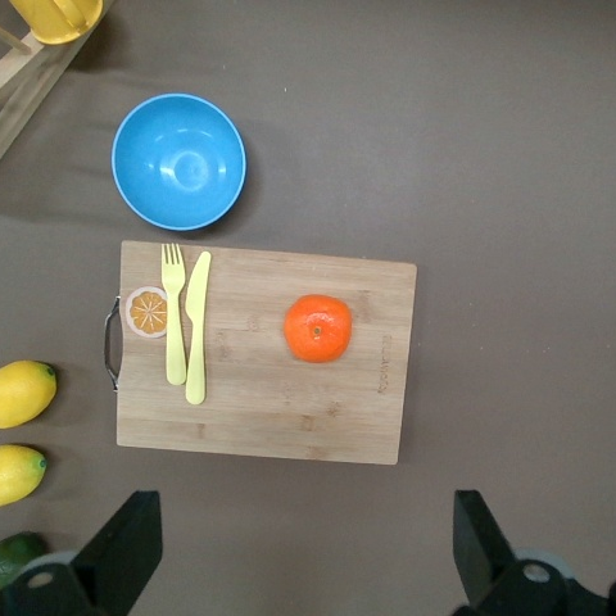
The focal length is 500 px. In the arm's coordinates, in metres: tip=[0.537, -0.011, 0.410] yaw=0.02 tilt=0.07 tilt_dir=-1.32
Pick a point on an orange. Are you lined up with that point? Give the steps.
Orange: pixel (317, 321)
Where the gripper would land: (325, 321)
Error right in the picture ≈ -0.008 m
Error up in the picture ≈ 0.000 m
Picture right, in the arm's axes = (cos(yaw), sin(yaw)) = (cos(0.02), sin(0.02)) = (1.000, 0.020)
Picture up, in the arm's axes = (-sin(yaw), cos(yaw)) = (-0.020, 1.000)
Move = error right × picture right + error up × picture up = -0.008 × (1.000, 0.020) + 0.000 × (-0.020, 1.000) = (-0.008, 0.000) m
New position = tip + move = (0.537, -0.011) + (-0.008, 0.000) = (0.529, -0.011) m
Length of the move = √((-0.008)² + 0.000²) = 0.008 m
Lined up (within 0.02 m)? 0.008 < 0.02, so yes
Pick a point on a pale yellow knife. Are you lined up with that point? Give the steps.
Pale yellow knife: pixel (198, 288)
Where the gripper would land: (325, 321)
Error right in the picture ≈ -0.140 m
Error up in the picture ≈ 0.032 m
Picture right, in the arm's axes = (cos(yaw), sin(yaw)) = (cos(0.02), sin(0.02)) = (1.000, 0.020)
Picture up, in the arm's axes = (-sin(yaw), cos(yaw)) = (-0.020, 1.000)
Move = error right × picture right + error up × picture up = -0.140 × (1.000, 0.020) + 0.032 × (-0.020, 1.000) = (-0.141, 0.029) m
New position = tip + move = (0.537, -0.011) + (-0.141, 0.029) = (0.396, 0.018) m
Length of the move = √((-0.141)² + 0.029²) = 0.144 m
Lined up (within 0.02 m)? 0.144 ≥ 0.02, so no
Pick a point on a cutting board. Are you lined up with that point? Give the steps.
Cutting board: pixel (275, 404)
Where the gripper would land: (325, 321)
Error right in the picture ≈ -0.060 m
Error up in the picture ≈ -0.105 m
Picture right, in the arm's axes = (cos(yaw), sin(yaw)) = (cos(0.02), sin(0.02)) = (1.000, 0.020)
Picture up, in the arm's axes = (-sin(yaw), cos(yaw)) = (-0.020, 1.000)
Move = error right × picture right + error up × picture up = -0.060 × (1.000, 0.020) + (-0.105) × (-0.020, 1.000) = (-0.058, -0.106) m
New position = tip + move = (0.537, -0.011) + (-0.058, -0.106) = (0.479, -0.117) m
Length of the move = √((-0.058)² + (-0.106)²) = 0.121 m
Lined up (within 0.02 m)? 0.121 ≥ 0.02, so no
